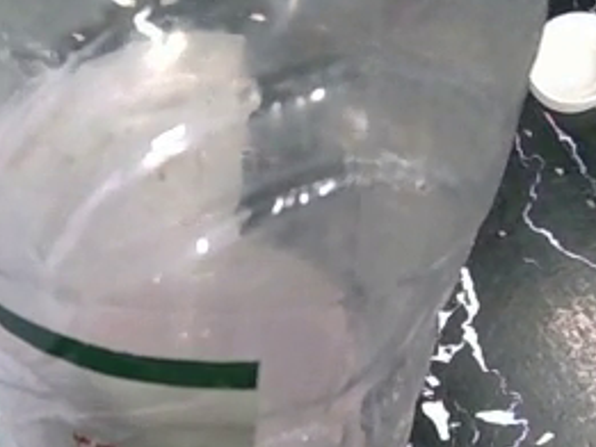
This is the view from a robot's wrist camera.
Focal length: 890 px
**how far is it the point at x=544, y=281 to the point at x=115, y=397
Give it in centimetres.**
It's about 26.9 cm.

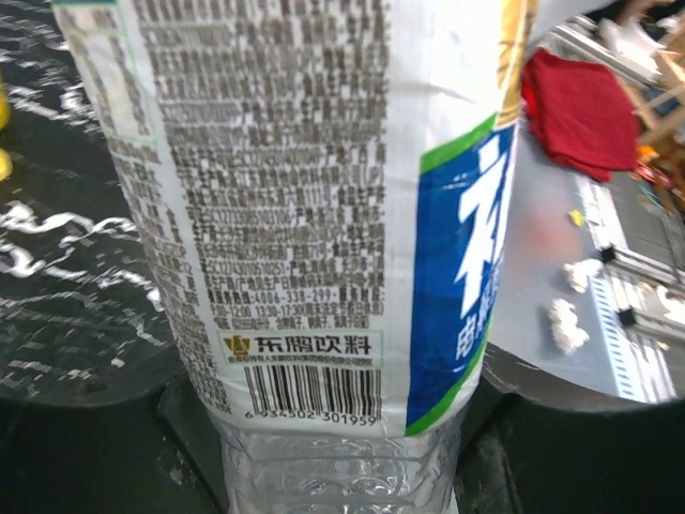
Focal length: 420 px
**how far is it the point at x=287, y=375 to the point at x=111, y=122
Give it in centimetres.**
It's about 4.6 cm.

